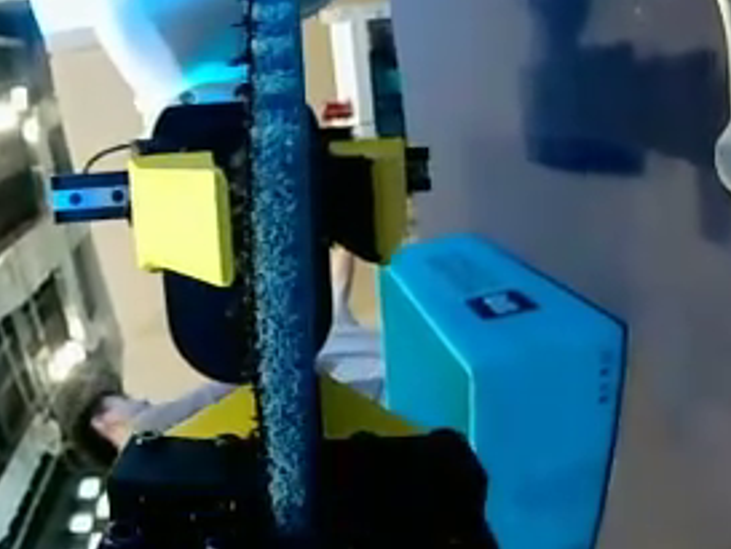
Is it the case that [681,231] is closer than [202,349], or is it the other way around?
[202,349]

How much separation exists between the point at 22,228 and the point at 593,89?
620.8cm

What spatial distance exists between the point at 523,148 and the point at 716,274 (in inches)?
11.47

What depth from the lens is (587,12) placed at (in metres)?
0.391

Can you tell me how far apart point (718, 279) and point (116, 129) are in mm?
2361

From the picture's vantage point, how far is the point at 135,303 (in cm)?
265.6

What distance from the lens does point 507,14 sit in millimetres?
525

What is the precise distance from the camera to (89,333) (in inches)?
245.01

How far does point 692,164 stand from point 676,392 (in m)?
0.168

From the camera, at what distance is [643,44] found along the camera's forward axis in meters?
0.337

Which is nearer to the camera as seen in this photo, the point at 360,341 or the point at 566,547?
the point at 566,547

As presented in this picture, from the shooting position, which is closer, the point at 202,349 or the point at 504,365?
the point at 202,349

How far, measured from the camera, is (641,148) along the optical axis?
1.223 ft

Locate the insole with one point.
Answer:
(277,121)

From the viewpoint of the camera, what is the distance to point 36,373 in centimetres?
540.1

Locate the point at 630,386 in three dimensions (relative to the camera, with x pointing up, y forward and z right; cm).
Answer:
(-10.3, 43.6, 22.2)

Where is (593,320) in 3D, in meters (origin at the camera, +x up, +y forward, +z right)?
(-0.045, 0.461, 0.195)

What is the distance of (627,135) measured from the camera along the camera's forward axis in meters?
0.385
